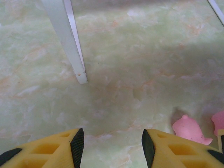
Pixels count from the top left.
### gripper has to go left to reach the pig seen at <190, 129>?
No.

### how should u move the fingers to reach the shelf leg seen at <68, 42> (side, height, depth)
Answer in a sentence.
Move 1.5 in left, 1.9 in up and 1.8 in forward.

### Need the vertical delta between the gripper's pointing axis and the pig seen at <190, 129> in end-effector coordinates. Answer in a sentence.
Offset is 2.2 in down.

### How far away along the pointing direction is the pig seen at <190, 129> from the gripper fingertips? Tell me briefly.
About 2.0 in, forward only.

